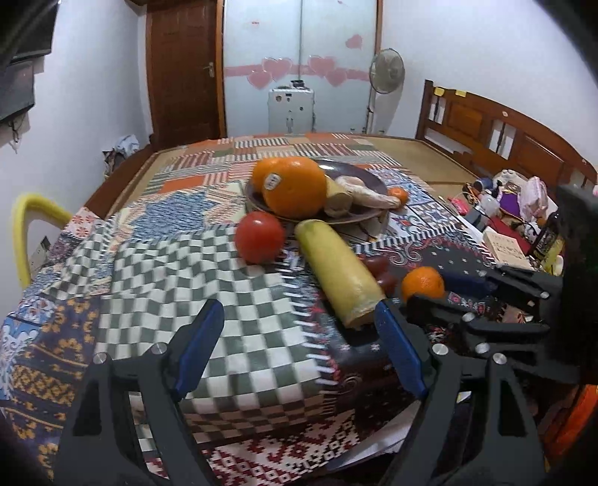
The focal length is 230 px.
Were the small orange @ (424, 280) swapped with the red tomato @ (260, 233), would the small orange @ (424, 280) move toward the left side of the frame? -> Yes.
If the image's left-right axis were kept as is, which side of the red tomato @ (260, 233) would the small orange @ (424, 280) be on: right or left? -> Right.
